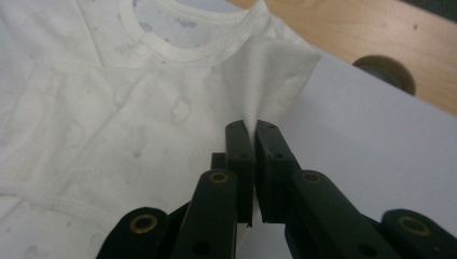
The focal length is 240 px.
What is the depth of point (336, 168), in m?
0.14
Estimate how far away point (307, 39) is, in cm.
19.0
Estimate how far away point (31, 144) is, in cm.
14.0
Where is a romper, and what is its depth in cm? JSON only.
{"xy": [134, 118], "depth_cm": 14.8}
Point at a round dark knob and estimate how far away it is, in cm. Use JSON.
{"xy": [386, 69], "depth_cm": 17.6}
